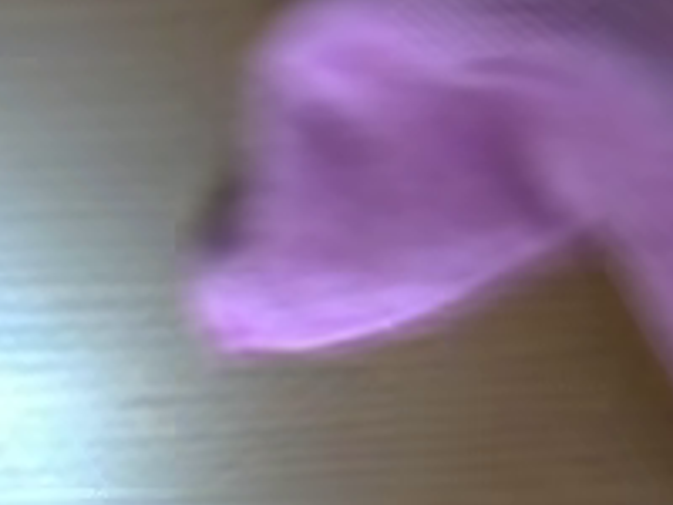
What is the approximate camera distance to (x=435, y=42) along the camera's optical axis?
0.703 feet

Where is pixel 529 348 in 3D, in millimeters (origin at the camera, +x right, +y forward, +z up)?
(47, 260, -23)

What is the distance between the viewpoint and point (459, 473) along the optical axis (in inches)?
10.75

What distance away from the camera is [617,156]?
23.8 cm

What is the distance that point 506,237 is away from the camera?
0.773ft

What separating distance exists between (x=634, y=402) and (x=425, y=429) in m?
0.053

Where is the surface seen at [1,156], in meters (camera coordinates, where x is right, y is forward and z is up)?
(-0.068, 0.226, 0.020)

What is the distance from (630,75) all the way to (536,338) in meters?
0.067

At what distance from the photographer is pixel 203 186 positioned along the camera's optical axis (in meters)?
0.234

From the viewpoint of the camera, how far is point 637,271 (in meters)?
0.255

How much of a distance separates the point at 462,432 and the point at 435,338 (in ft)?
0.092

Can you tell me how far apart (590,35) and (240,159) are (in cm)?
7.8

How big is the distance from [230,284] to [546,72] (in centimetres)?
7.9

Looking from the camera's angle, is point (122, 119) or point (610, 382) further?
point (610, 382)

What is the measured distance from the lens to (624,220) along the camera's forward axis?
0.247m

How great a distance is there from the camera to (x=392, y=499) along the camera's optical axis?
274 millimetres

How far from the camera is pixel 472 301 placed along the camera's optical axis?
0.253m

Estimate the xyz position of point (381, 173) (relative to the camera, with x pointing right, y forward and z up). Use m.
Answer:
(0.010, 0.225, 0.016)

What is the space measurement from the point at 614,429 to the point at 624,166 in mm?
72
